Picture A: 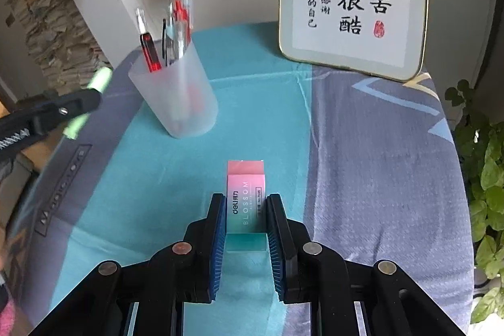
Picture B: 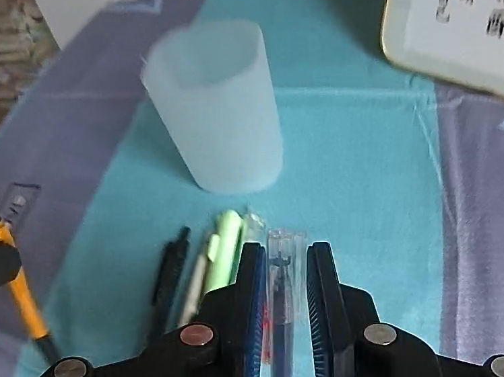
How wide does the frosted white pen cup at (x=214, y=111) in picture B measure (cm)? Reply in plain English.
About 6.8 cm across.

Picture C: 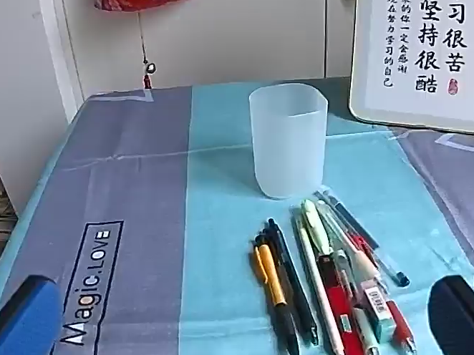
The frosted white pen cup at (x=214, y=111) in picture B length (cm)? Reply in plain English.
around 11.6 cm

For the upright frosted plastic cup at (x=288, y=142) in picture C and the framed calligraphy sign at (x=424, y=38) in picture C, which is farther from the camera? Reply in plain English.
The framed calligraphy sign lies farther out.

